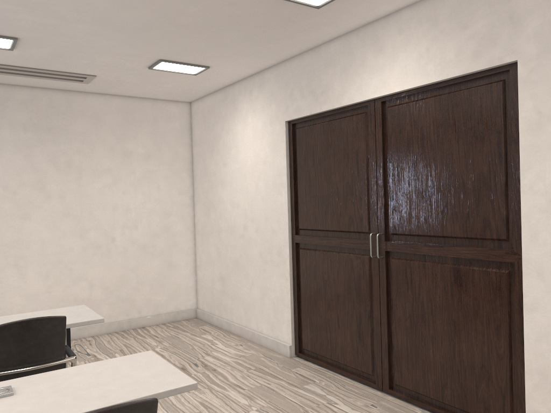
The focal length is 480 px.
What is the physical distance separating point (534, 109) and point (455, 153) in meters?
0.59

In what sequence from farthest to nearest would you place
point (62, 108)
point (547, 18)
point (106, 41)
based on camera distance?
point (62, 108) > point (106, 41) > point (547, 18)

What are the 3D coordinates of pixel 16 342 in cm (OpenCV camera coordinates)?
(-146, 77, 269)

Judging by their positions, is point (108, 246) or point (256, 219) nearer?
point (256, 219)

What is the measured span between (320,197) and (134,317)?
312 cm

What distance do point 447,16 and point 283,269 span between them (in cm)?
272

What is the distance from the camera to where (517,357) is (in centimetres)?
288

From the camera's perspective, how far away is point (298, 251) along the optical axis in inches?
185

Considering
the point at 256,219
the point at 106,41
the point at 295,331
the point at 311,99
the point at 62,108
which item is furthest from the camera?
the point at 62,108

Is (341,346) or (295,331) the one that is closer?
(341,346)

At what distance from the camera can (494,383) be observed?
3.02 metres

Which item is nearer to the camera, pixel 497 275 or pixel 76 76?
pixel 497 275

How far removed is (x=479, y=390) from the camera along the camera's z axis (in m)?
3.11

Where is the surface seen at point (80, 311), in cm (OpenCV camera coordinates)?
(-144, 78, 353)

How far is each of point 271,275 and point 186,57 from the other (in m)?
2.32

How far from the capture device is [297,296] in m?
4.71

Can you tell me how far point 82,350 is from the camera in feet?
16.9

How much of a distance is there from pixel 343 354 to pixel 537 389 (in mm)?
1712

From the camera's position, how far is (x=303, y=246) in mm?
4628

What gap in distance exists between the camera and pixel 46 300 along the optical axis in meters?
5.46

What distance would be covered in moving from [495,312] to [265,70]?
3238 millimetres

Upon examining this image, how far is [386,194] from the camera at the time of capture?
3.74 m

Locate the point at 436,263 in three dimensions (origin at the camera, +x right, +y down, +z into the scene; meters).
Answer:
(1.13, 0.40, 3.37)
